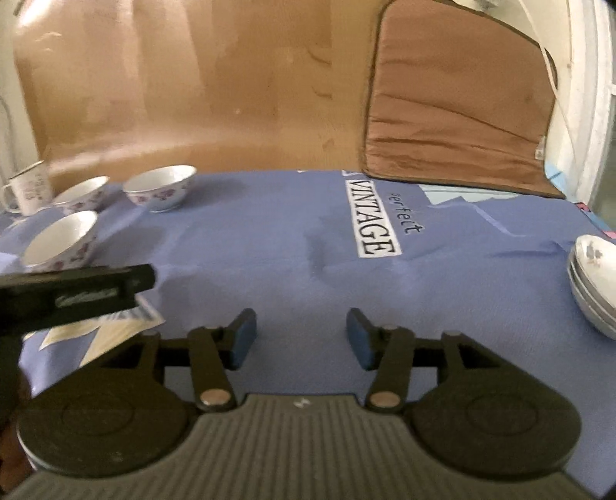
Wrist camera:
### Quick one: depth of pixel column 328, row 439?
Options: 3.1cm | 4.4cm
4.4cm

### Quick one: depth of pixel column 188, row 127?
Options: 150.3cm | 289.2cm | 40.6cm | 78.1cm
40.6cm

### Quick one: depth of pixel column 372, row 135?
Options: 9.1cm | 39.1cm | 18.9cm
39.1cm

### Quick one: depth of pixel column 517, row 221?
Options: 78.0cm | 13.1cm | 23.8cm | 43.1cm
23.8cm

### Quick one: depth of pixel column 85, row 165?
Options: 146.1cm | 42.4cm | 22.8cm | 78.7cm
42.4cm

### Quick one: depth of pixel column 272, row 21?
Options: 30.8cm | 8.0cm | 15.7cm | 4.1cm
30.8cm

